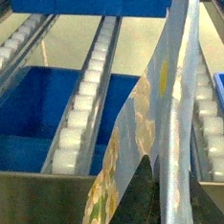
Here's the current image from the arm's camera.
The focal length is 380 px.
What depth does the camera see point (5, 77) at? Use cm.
Roughly 57.1 cm.
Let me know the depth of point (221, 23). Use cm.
Roughly 68.8 cm.
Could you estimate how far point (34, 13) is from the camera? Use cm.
Roughly 74.8 cm.
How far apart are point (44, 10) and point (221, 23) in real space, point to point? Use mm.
Roughly 338 mm.
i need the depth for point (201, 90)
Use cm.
Roughly 49.7 cm.
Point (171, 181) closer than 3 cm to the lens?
No.
